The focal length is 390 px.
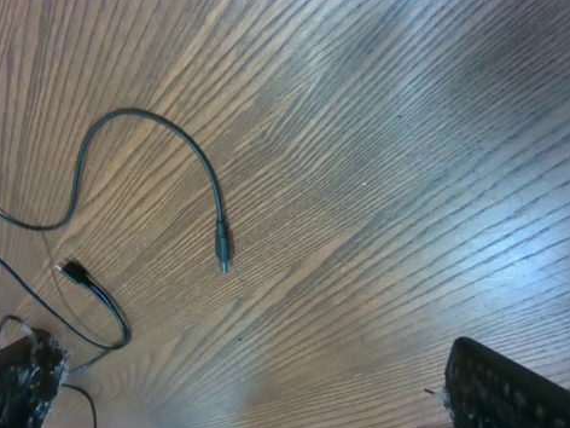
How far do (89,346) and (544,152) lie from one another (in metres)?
0.541

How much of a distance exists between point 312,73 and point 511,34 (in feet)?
0.328

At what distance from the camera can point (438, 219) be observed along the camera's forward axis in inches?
9.93

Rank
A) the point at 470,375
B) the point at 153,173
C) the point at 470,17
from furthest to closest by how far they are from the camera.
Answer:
the point at 153,173 > the point at 470,17 > the point at 470,375

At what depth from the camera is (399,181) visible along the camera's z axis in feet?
0.816

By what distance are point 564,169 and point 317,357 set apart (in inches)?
9.56

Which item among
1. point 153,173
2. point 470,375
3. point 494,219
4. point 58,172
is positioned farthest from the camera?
point 58,172

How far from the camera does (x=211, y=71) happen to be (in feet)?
0.828

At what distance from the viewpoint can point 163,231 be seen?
1.134 feet

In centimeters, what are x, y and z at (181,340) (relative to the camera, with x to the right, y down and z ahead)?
(-11.4, 13.9, 42.5)

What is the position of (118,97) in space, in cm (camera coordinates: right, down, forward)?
(-12.6, -8.8, 28.7)

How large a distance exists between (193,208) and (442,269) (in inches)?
7.55

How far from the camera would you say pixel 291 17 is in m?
0.220

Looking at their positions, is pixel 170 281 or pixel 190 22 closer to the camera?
pixel 190 22

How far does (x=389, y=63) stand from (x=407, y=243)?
0.385 feet

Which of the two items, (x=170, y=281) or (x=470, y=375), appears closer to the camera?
(x=470, y=375)

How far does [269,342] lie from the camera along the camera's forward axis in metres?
0.373

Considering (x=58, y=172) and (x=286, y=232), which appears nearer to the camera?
(x=286, y=232)

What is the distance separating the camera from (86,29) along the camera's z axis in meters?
0.267

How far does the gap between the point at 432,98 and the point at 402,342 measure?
0.192 metres

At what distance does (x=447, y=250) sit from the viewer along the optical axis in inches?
10.30

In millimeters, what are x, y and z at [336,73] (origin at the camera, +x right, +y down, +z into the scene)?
(29, -81, 228)

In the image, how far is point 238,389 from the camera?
17.14 inches
